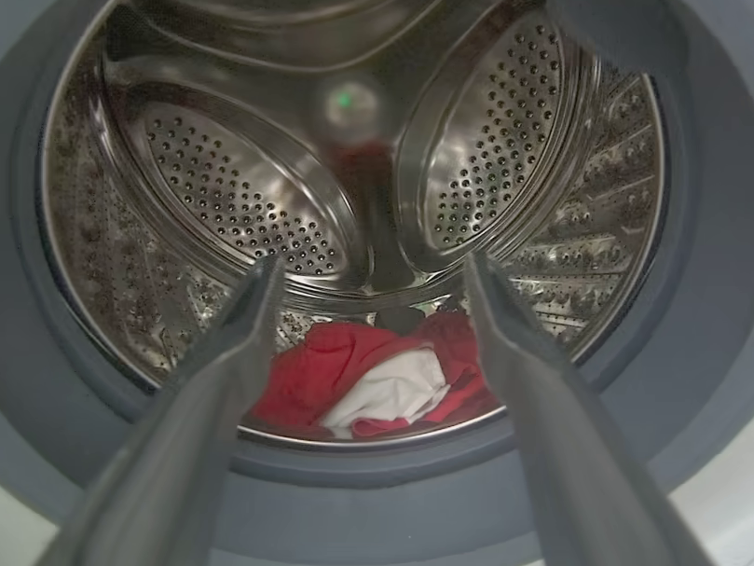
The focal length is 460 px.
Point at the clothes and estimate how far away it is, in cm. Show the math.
Location: (377, 379)
Opposite edges: (325, 428), (442, 369)
Apparent span = sqrt((442 - 325)**2 + (428 - 369)**2) = 131 px
Physical span ~ 9.8 cm
Distance = focal length * physical span / apparent span = 460 * 9.8 / 131 = 34.4 cm
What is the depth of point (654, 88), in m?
0.20
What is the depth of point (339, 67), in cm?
47.4
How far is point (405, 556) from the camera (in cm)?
24.5
